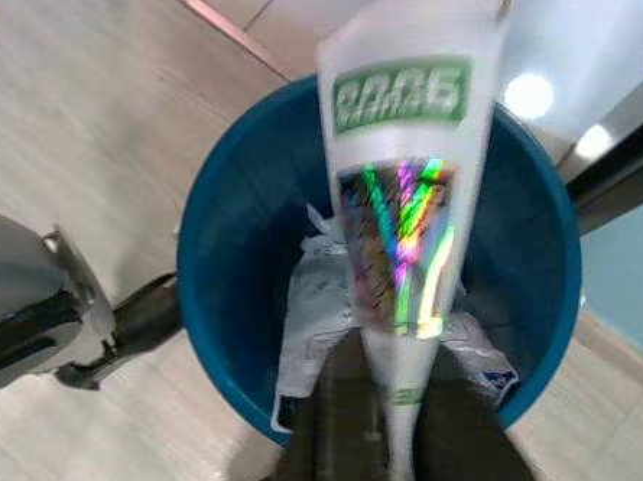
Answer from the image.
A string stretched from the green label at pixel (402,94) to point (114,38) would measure 31 inches.
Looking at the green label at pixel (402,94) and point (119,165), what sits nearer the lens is the green label at pixel (402,94).
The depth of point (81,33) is 31 inches.
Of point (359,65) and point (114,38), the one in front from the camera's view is point (359,65).
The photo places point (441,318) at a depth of 3 inches.
